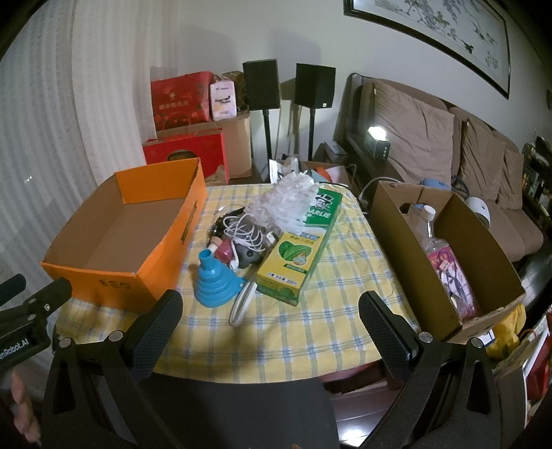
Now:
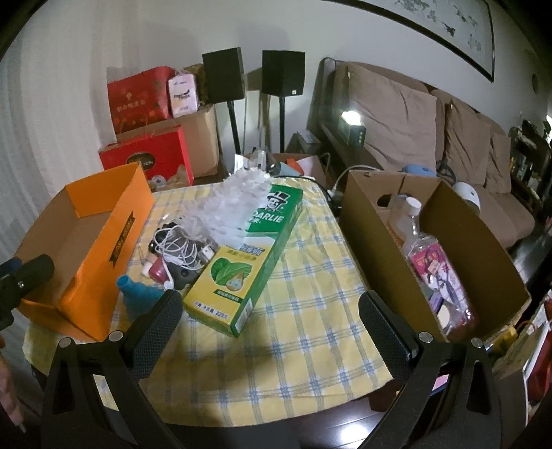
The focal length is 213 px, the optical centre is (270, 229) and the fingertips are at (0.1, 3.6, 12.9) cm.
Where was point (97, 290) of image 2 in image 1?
[169, 265]
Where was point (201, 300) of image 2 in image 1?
[274, 271]
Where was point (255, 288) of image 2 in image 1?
[314, 264]
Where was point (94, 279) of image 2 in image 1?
[169, 255]
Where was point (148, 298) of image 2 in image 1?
[223, 271]
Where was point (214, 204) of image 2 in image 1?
[277, 199]
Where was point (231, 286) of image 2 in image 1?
[297, 262]
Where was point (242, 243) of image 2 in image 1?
[301, 231]
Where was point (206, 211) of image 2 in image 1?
[271, 204]
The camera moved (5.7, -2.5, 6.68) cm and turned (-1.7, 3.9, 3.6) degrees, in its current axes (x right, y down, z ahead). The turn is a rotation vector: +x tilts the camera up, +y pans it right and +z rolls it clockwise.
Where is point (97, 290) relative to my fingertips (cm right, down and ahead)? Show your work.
Same point in image 1: (169, 265)
Lens distortion: too large to triangulate
Depth by eye ≈ 17.8 cm
Right of the camera ≈ -20.1 cm
Down from the camera ≈ 7.1 cm
Offset = (right, down, depth) − fingertips = (-20.1, 7.1, 17.8) − (0.1, 3.6, 12.9) = (-20.2, 3.5, 4.9) cm
Between the fingers? no
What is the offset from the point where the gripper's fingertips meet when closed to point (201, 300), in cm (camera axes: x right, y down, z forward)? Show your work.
Same point in image 1: (274, 271)
Lens distortion: too large to triangulate
Depth by eye ≈ 19.3 cm
Right of the camera ≈ -6.7 cm
Down from the camera ≈ 7.0 cm
Offset = (right, down, depth) − fingertips = (-6.7, 7.0, 19.3) − (0.1, 3.6, 12.9) = (-6.8, 3.4, 6.4) cm
Between the fingers? no
